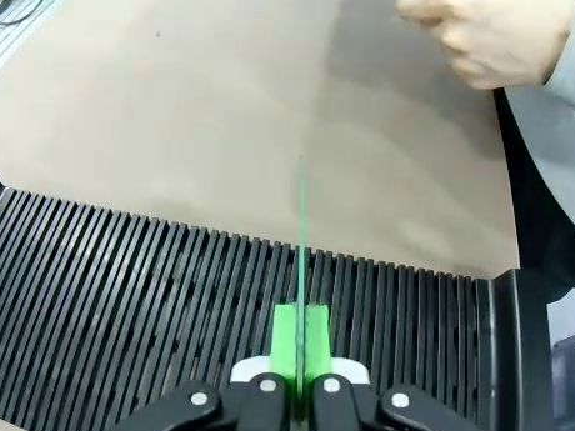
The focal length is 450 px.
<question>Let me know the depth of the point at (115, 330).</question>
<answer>276 mm.</answer>
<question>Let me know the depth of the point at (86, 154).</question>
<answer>383 mm.</answer>
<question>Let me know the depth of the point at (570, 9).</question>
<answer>223 mm.</answer>
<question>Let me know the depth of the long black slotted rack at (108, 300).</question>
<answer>289 mm.</answer>
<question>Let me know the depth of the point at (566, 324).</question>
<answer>1274 mm.</answer>
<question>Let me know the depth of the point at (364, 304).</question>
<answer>304 mm.</answer>
